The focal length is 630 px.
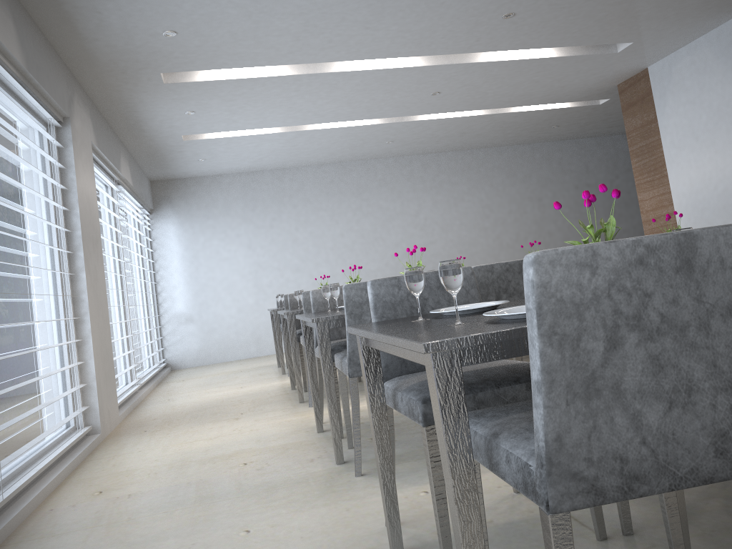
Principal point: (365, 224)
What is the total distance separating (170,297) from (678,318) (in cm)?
797

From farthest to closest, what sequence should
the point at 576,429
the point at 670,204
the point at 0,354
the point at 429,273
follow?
the point at 670,204 → the point at 0,354 → the point at 429,273 → the point at 576,429

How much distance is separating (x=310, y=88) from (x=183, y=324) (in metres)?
4.19

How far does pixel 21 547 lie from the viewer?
224 centimetres

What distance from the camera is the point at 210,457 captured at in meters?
3.18

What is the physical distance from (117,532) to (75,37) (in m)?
2.94

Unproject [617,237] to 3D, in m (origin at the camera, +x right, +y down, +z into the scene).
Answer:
(3.84, 0.20, 9.67)

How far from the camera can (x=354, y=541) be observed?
1.88 meters

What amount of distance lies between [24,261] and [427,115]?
187 inches

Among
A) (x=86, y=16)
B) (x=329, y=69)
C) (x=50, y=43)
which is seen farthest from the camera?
(x=329, y=69)

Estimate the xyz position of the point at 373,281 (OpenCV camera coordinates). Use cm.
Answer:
(2, 18, 203)

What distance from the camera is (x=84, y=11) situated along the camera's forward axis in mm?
3595

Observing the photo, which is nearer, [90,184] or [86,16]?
[86,16]

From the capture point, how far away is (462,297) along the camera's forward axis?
2.08m

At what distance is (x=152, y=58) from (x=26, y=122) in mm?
971

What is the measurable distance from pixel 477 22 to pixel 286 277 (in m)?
4.97

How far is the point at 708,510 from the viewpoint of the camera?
5.72 ft

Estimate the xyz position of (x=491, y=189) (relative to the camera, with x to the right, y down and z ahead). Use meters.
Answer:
(1.86, -0.53, 9.36)

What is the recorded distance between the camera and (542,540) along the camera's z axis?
1702 millimetres

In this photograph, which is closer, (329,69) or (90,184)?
(90,184)

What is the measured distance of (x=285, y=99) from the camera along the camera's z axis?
5.71 meters

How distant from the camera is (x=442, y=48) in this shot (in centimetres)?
499

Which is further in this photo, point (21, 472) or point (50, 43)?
point (50, 43)
